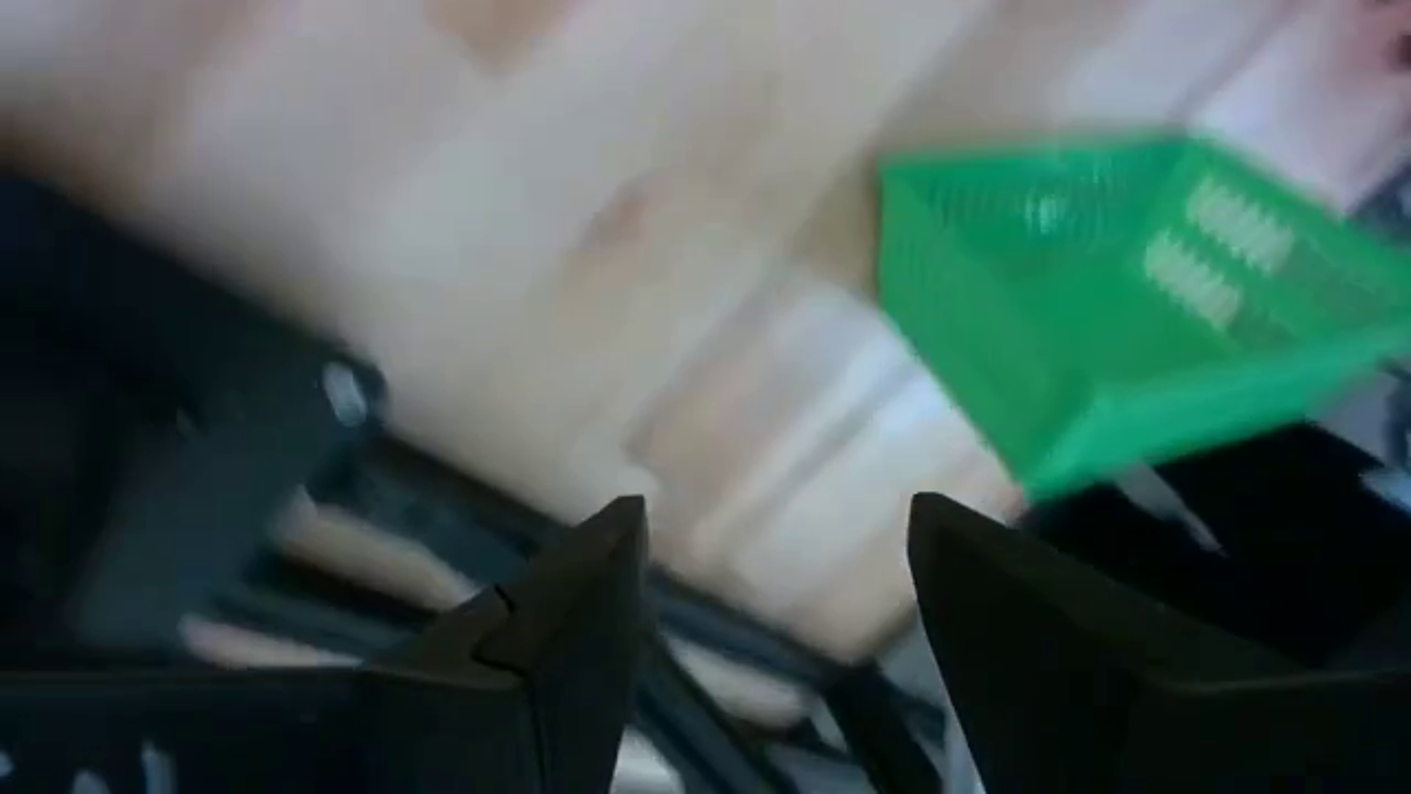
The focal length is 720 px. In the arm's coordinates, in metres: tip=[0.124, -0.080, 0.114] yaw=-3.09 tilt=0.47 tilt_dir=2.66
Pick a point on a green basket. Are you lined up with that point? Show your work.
Green basket: pixel (1138, 305)
Where the gripper would land: (574, 253)
Offset right in the picture ≈ 0.217 m
Offset up in the picture ≈ -0.047 m
Picture right, in the arm's axes = (cos(yaw), sin(yaw)) = (cos(-3.09), sin(-3.09)) = (-0.999, -0.052)
Picture up, in the arm's axes = (-sin(yaw), cos(yaw)) = (0.052, -0.999)
Move = offset right * picture right + offset up * picture up = 0.217 * (-0.999, -0.052) + (-0.047) * (0.052, -0.999) = (-0.219, 0.036) m
New position = tip + move = (0.124, -0.080) + (-0.219, 0.036) = (-0.095, -0.044) m
Distance to move = sqrt((-0.219)^2 + 0.036^2) = 0.222 m
Lined up (within 0.02 m)? 0.222 >= 0.02, so no
